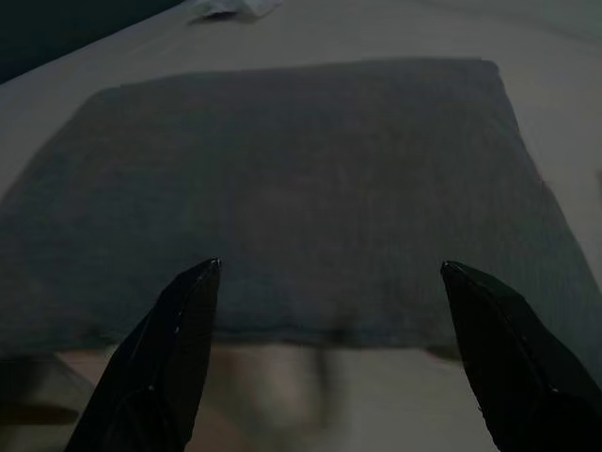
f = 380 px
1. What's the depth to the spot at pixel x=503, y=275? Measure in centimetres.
Somewhere near 18.2 centimetres.
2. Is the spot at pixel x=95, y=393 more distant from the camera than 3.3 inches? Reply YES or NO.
NO.
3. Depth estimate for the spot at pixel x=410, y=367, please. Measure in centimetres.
I'd estimate 23.0 centimetres.
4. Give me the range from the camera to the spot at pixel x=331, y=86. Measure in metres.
Approximately 0.266 metres.
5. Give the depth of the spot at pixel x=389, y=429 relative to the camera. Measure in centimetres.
21.1 centimetres from the camera.
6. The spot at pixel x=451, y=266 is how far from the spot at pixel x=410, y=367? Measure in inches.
I get 5.8 inches.
